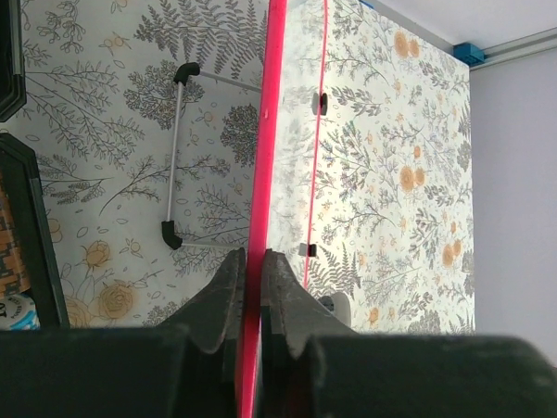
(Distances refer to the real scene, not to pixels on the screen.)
Q: Judging from the image, how far is the spot at pixel (188, 407) from the spot at pixel (166, 397)?
A: Around 0.4 inches, point to point.
Q: From where the camera stands, is the spot at pixel (471, 275) or the spot at pixel (188, 407) closer?
A: The spot at pixel (188, 407) is closest.
Q: If I'm looking through this camera, how far away is the spot at pixel (166, 397)?
A: 1.2 inches or so.
Q: How far is it from the spot at pixel (110, 52) over to the spot at pixel (471, 275)?
A: About 28.3 inches, straight-line.
Q: Need depth of the spot at pixel (548, 171) from the camera.
A: The camera is 29.2 inches from the spot at pixel (548, 171).
